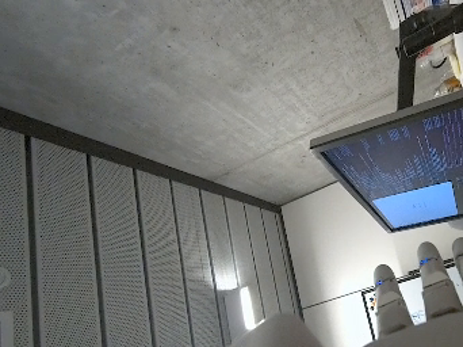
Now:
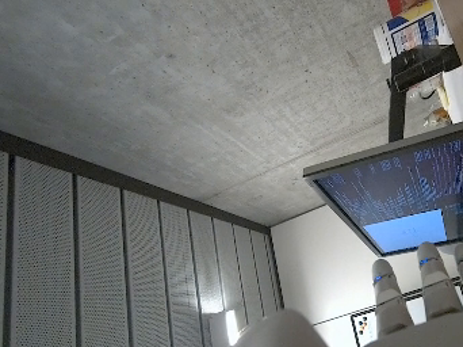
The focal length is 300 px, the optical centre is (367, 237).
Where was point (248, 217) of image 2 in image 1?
[258, 196]
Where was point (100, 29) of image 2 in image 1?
[103, 2]
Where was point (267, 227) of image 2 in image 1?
[277, 205]
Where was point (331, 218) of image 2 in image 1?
[340, 196]
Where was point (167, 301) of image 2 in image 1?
[183, 278]
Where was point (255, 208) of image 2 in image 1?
[265, 186]
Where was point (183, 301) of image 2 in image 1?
[198, 278]
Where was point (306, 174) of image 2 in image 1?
[313, 146]
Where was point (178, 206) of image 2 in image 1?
[190, 186]
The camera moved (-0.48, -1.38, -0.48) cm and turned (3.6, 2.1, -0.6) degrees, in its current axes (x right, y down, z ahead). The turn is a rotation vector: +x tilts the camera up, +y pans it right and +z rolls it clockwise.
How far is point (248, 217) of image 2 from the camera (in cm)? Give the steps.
In image 1: (258, 196)
Lens distortion: small
Without the rotation = (258, 196) rotated by (-3.6, -2.1, 0.6) degrees = (247, 213)
Shift in y = 213 - 217 = -4 px, too small to triangulate
Depth: about 239.7 cm
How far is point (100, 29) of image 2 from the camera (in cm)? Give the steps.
In image 1: (103, 2)
Lens distortion: small, but non-square pixels can throw off triangulation
Depth: about 91.9 cm
